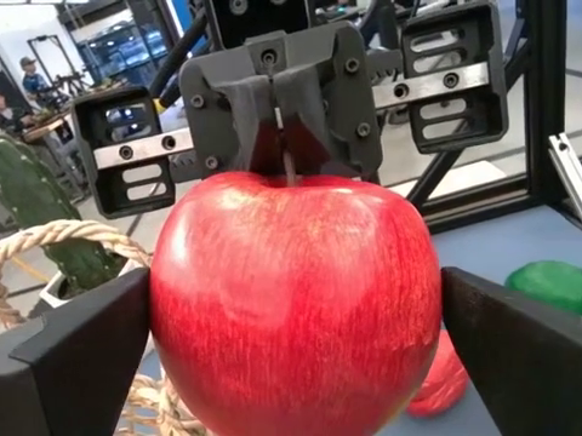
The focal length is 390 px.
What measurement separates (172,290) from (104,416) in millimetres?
30

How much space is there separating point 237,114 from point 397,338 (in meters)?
0.076

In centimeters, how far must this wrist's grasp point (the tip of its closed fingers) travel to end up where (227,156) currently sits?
7.3

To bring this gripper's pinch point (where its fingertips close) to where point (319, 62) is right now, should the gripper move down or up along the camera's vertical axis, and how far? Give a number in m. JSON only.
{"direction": "up", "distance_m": 0.076}

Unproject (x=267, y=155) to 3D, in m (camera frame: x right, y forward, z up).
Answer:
(-0.007, 0.112, 0.018)

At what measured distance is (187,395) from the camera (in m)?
0.091

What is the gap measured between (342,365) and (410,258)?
0.093ft

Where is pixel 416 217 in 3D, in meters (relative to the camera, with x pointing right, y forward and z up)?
(0.031, 0.101, 0.000)

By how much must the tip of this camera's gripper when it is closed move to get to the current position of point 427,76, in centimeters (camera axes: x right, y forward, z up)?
(5.5, 5.7, 7.8)

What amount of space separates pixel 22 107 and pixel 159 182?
5291 millimetres

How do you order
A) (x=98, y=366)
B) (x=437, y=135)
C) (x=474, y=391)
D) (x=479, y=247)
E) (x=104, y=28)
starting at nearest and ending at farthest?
(x=98, y=366) → (x=437, y=135) → (x=474, y=391) → (x=479, y=247) → (x=104, y=28)

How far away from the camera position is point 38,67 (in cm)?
452.7

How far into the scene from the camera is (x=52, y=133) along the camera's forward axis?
158.86 inches

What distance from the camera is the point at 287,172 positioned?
119 millimetres

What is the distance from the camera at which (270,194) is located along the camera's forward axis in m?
0.095

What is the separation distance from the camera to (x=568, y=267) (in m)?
0.416

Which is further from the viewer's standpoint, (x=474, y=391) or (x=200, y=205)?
(x=474, y=391)

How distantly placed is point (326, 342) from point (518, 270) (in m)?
0.428

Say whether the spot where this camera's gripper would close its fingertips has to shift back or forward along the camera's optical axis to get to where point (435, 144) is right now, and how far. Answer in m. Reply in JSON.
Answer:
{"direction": "forward", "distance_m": 0.068}

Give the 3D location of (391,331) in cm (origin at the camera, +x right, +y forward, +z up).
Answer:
(2.1, 8.6, -2.4)

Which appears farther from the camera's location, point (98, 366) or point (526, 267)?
point (526, 267)

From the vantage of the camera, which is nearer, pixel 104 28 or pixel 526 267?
pixel 526 267

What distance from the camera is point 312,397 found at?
0.083 m

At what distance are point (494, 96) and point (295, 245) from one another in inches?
5.17

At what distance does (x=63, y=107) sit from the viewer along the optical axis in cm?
449.6

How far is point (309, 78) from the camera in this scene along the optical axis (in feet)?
0.368

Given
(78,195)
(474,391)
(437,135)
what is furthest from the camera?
(78,195)
